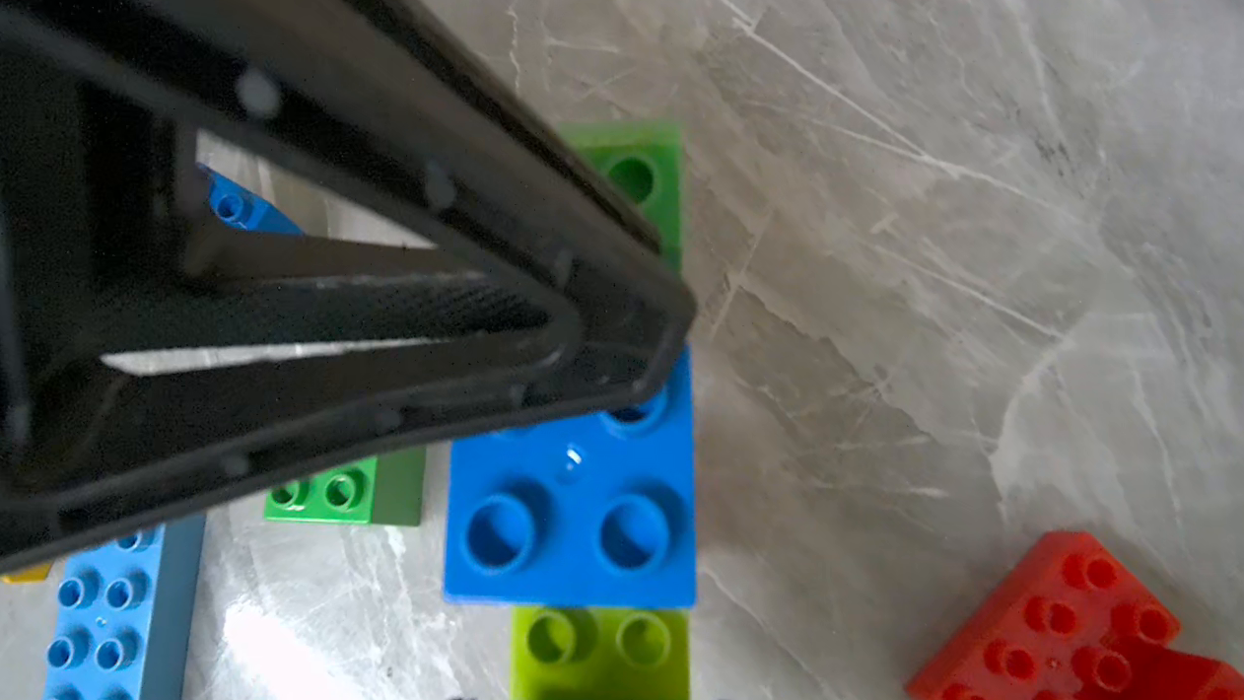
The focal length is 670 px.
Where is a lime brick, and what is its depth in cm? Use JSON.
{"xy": [586, 655], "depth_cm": 10.5}
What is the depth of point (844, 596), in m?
0.203
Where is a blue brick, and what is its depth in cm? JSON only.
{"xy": [125, 594], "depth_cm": 20.6}
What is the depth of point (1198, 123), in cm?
22.6
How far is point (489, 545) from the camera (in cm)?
8.3
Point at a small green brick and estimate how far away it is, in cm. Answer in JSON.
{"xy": [375, 491], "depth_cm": 18.7}
